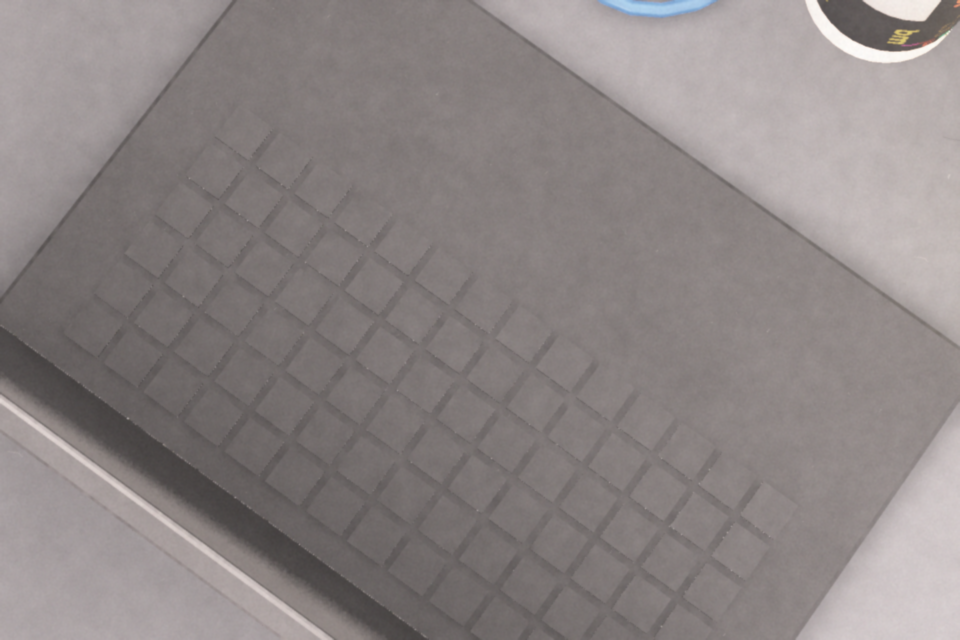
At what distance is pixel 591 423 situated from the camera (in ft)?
2.752

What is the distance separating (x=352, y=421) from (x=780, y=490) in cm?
16.4

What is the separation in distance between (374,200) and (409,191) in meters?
0.014

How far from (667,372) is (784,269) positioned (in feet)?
0.200

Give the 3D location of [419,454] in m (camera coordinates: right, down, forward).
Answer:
(-0.023, 0.051, 0.834)

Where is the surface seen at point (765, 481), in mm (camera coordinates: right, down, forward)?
(108, 61, 839)

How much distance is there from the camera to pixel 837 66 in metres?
0.879

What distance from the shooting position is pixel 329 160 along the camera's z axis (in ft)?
2.796

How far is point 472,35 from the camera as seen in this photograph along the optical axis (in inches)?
33.96

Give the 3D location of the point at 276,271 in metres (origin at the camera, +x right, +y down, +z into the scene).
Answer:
(-0.078, -0.018, 0.843)

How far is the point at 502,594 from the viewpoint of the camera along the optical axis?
82.8cm

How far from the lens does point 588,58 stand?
87.5cm

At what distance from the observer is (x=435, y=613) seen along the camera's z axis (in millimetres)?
826

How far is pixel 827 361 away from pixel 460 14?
19.6cm

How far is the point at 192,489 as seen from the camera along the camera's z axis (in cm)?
75.1

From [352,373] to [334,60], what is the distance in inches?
4.84

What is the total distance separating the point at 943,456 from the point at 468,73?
0.236 m

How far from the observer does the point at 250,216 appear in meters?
0.846
